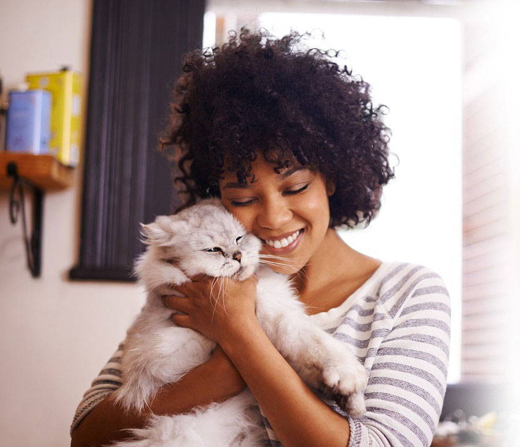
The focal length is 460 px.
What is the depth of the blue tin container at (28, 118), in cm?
214.8
